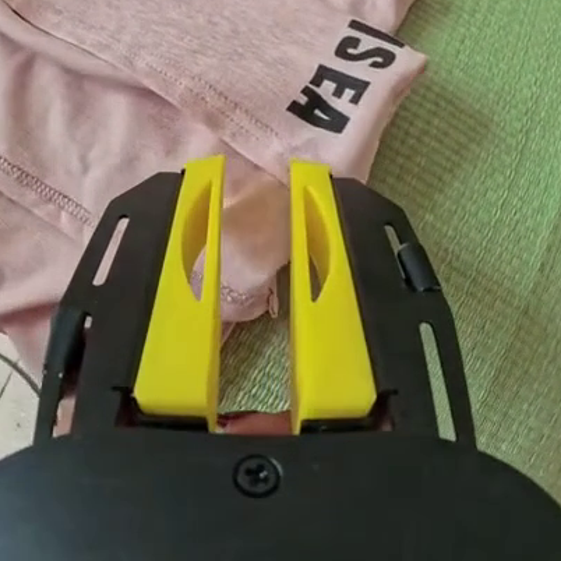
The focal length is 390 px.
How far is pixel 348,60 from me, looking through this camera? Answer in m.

Around 0.251 m

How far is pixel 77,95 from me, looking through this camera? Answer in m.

Around 0.245 m

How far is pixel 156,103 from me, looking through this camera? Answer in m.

Around 0.252 m

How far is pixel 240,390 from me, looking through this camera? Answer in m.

Around 0.288 m

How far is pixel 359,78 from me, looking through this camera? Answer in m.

Around 0.247 m

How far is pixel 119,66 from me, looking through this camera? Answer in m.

Around 0.241 m

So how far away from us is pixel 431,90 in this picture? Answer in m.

Around 0.292 m

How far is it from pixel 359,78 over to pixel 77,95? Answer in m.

Around 0.212 m

